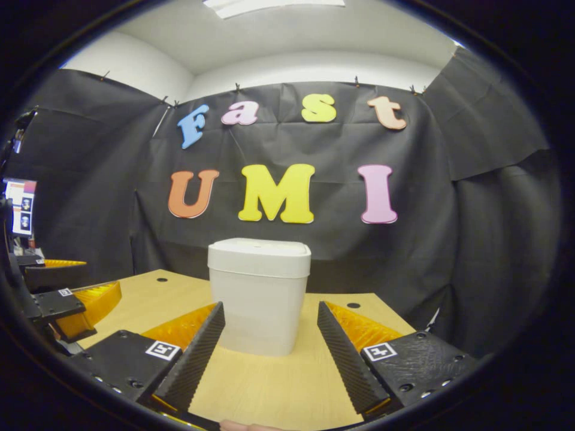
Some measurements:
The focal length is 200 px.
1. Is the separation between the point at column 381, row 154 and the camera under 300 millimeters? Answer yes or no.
No.
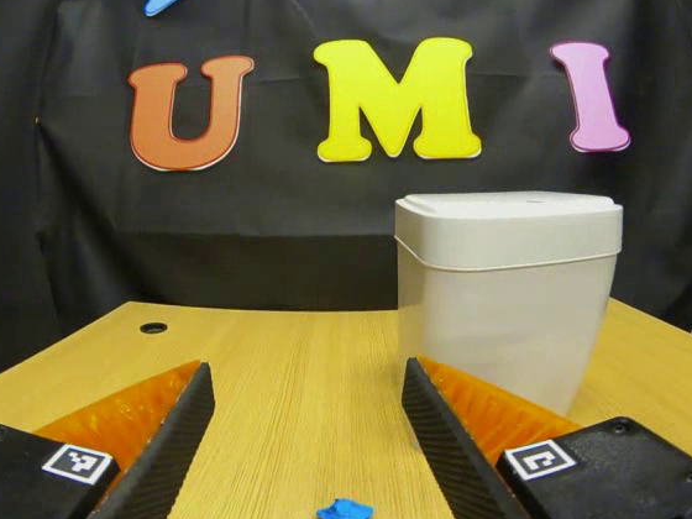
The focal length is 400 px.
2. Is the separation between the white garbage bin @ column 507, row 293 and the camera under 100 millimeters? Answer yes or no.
No.
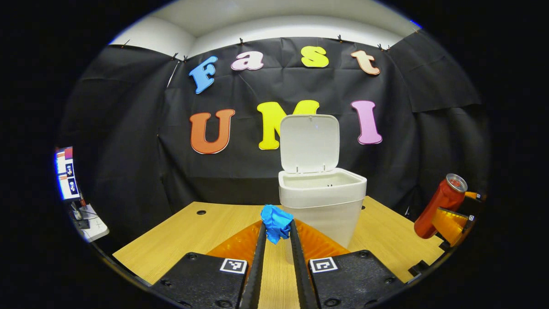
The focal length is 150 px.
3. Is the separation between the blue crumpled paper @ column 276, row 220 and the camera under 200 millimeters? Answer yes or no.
Yes.
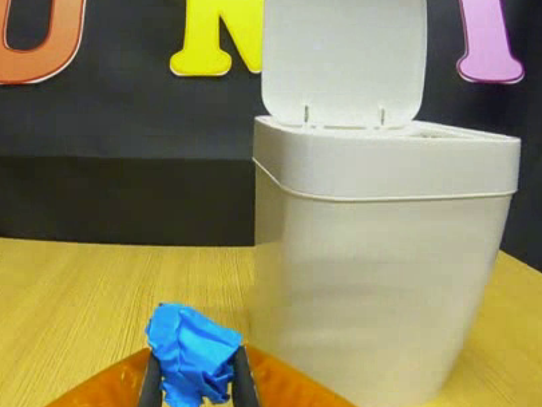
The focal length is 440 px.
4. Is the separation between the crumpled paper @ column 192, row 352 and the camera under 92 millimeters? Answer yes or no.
No.
